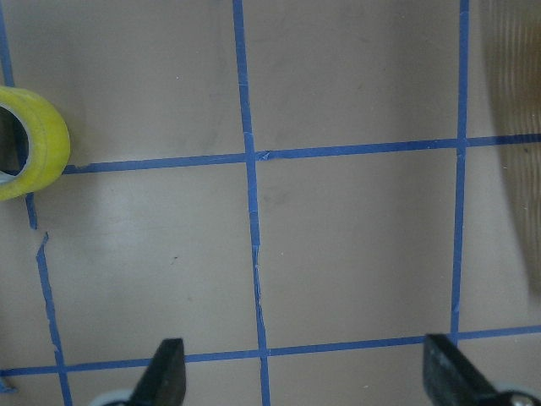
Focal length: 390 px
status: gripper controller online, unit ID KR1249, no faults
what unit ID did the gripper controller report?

The gripper controller reported unit ID KR1249.

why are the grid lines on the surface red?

they're blue, not red

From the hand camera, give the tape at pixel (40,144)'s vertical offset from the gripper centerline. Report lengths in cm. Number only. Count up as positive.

+9.5

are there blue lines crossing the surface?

Yes, blue lines cross it in a grid.

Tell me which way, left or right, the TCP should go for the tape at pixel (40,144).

left

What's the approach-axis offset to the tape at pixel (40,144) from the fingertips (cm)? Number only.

22.2

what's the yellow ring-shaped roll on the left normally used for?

sticking or sealing things

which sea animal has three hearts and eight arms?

An octopus has three hearts and eight arms.

